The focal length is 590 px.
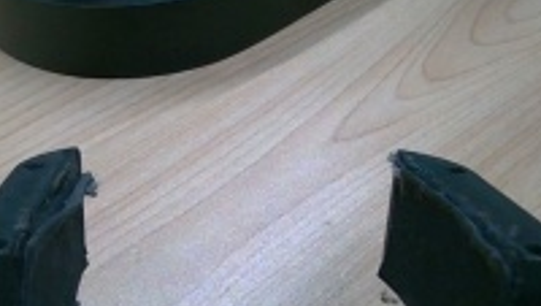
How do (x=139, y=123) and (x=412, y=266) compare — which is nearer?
(x=412, y=266)

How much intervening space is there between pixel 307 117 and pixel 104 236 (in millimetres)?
78

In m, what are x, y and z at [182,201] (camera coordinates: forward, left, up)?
(0.173, 0.026, -0.015)

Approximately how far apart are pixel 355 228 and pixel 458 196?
0.08m

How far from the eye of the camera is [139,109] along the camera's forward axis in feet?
0.65

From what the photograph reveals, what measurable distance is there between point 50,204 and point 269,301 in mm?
83

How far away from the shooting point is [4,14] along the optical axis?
0.20 meters

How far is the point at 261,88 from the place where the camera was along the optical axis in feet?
0.69

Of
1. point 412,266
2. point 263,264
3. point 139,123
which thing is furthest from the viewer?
point 139,123

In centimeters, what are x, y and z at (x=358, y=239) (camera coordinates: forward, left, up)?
(16.7, -2.3, -2.4)

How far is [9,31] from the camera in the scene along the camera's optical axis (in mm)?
205

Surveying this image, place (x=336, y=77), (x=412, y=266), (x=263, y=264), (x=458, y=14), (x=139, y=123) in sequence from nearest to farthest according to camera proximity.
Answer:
(x=412, y=266), (x=263, y=264), (x=139, y=123), (x=336, y=77), (x=458, y=14)

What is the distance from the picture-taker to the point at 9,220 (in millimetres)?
73

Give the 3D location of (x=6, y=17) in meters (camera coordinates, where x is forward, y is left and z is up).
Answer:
(0.200, 0.095, 0.049)

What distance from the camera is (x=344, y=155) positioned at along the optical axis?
7.43 inches

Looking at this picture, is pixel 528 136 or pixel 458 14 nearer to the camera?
pixel 528 136

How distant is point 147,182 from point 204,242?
29mm

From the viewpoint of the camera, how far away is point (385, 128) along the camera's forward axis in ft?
0.65

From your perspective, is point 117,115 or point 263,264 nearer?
point 263,264

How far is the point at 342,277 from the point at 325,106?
67mm

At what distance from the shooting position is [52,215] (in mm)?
80

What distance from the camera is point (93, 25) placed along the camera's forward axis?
0.632 feet
